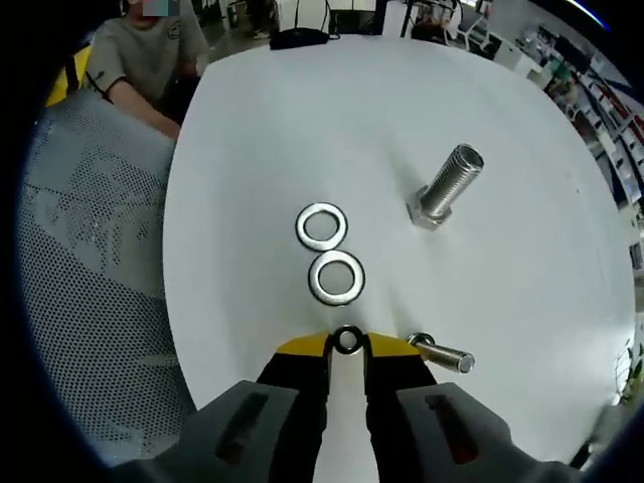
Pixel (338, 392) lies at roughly 11 centimetres from the camera.
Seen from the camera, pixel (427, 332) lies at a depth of 12 centimetres.
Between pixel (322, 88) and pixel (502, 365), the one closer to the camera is pixel (502, 365).
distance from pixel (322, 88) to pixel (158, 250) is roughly 25 centimetres
